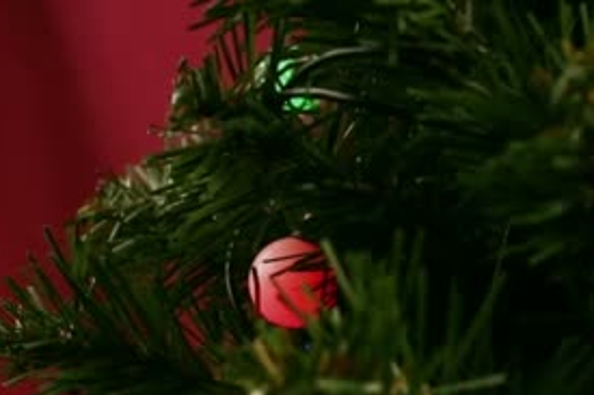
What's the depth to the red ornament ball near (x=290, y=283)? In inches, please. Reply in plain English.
About 24.9 inches.
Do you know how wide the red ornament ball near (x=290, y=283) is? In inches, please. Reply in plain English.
Looks like 1.4 inches.
